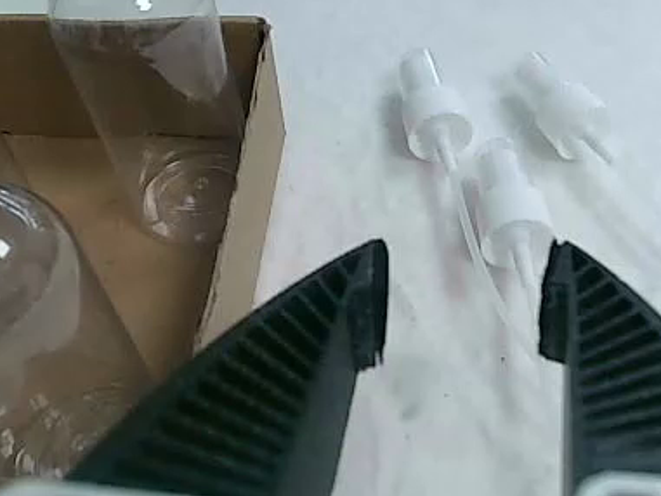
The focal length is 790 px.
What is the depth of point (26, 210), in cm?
15.6
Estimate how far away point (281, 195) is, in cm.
27.8
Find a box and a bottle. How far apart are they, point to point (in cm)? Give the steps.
Box: at (179, 297), depth ≈ 24.8 cm
Bottle: at (132, 7), depth ≈ 19.5 cm
Offset in the image plane ≈ 8.1 cm
Depth offset = 24.8 - 19.5 = 5.3 cm
Straight-line distance = √(offset in the image plane² + depth offset²) = √(8.1² + 5.3²) = 9.7 cm
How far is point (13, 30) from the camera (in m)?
0.256
